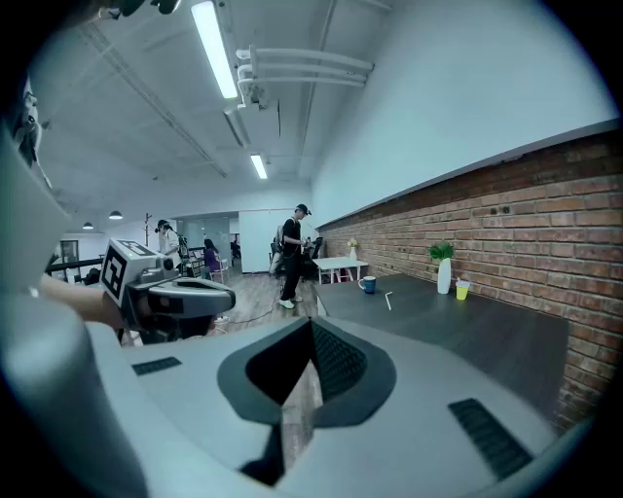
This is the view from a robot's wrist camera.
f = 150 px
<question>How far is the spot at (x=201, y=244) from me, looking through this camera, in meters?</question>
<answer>4.909</answer>
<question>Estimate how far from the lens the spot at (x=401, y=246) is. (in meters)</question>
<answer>1.223</answer>
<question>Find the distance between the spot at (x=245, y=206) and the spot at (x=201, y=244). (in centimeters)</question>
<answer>242.7</answer>
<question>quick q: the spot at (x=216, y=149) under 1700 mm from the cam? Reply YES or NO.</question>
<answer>NO</answer>
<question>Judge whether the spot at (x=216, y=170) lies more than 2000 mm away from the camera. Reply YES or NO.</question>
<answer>YES</answer>
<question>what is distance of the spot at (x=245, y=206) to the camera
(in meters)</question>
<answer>4.575</answer>
